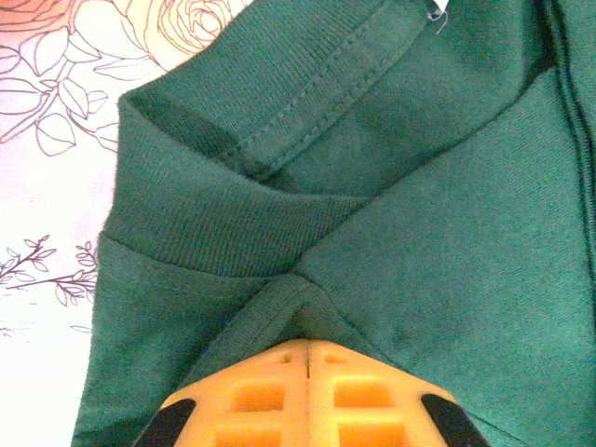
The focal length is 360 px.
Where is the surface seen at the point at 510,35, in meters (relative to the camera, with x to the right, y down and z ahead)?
(0.051, -0.045, 0.087)

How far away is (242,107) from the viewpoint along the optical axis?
0.084m

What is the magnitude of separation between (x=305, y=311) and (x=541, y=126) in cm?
7.4

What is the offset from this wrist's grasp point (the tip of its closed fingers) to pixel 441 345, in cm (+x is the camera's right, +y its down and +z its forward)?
(3.5, -0.3, 0.0)

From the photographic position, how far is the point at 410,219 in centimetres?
8.8

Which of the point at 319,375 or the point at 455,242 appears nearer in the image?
the point at 319,375

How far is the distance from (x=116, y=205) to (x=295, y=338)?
5.2cm

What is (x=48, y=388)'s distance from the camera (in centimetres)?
9.2

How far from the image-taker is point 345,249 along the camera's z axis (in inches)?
3.45

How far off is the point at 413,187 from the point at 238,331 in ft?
0.179

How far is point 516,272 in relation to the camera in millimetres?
93

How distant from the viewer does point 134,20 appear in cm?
8.3

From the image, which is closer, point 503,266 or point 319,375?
point 319,375

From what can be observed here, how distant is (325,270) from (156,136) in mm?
48

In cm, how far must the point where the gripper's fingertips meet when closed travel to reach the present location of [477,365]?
4.5

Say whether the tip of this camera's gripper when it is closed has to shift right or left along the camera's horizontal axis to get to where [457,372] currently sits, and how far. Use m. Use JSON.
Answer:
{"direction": "right", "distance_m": 0.040}

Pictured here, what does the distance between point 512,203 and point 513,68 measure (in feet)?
0.108

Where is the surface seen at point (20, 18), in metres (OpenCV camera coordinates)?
(-0.063, -0.046, 0.080)

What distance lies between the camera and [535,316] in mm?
96

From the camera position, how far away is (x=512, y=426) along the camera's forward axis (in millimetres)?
102

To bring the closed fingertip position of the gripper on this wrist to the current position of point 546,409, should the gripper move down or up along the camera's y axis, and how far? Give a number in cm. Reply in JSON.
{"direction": "down", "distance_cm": 1.8}

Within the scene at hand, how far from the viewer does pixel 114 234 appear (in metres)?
0.079

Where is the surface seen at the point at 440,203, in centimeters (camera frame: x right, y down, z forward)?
(3.4, -0.5, 8.9)

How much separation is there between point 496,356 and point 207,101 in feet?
0.322
